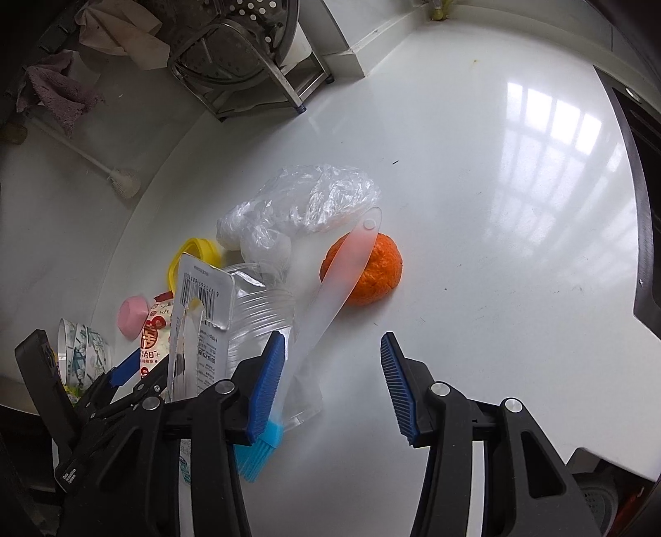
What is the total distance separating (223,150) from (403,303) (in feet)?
1.090

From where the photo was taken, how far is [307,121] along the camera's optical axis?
25.0 cm

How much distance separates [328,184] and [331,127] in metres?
0.133

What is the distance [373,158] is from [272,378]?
18.3 cm

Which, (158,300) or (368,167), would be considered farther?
(158,300)

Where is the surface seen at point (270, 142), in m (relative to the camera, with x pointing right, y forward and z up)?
(-0.073, 0.265, 0.167)

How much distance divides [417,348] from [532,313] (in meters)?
0.075

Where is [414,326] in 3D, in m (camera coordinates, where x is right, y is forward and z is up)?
(0.049, 0.142, -0.027)

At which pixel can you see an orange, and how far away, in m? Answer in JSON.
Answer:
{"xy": [378, 273], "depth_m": 0.137}

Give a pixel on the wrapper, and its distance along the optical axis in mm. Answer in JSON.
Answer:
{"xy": [155, 335], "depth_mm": 207}

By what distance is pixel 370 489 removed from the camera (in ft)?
0.386

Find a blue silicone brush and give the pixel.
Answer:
[331, 298]

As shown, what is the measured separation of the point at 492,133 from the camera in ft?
0.506

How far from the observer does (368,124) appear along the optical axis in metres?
0.209

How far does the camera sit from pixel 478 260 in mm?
137

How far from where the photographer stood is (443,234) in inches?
5.93

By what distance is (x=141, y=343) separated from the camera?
0.635ft

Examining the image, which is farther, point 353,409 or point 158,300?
point 158,300

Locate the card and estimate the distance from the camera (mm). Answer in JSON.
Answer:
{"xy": [198, 314], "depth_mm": 111}

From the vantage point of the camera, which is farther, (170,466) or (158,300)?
(158,300)

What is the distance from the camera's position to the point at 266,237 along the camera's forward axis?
0.162 metres
